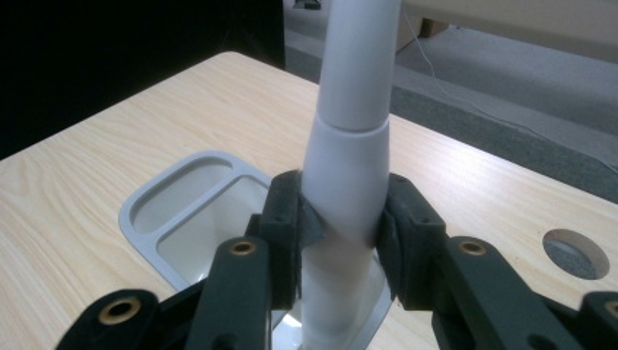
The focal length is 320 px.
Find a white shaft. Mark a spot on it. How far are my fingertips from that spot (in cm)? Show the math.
Where the fingertips would meet: at (333, 193), depth ≈ 11.2 cm
White shaft: at (346, 158), depth ≈ 7.9 cm
Ahead = object depth − fingertip depth = 7.9 − 11.2 = -3.3 cm
Right of the fingertips ≈ 0.1 cm
Down from the fingertips ≈ -1.1 cm
Straight-line distance = √(ahead² + right² + down²) = √((-3.3)² + 0.1² + (-1.1)²) = 3.5 cm
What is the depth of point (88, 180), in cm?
34.7
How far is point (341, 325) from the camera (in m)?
0.123
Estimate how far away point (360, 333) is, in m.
0.114
